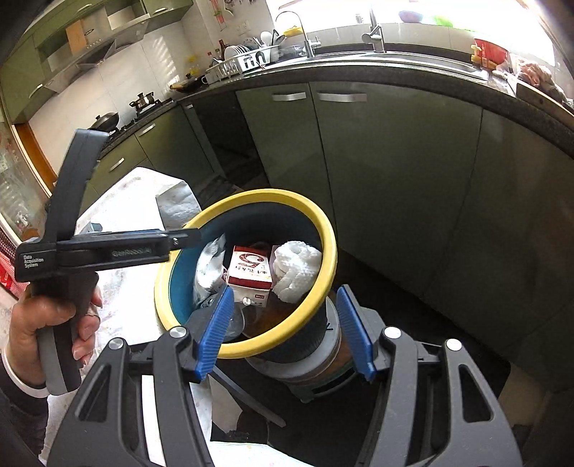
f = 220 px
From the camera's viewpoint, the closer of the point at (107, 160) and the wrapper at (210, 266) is the wrapper at (210, 266).
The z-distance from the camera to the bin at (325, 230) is 9.1 inches.
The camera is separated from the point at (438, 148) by 12.5 inches.
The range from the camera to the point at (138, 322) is 6.8 inches.
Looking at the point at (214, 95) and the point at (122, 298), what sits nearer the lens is the point at (122, 298).
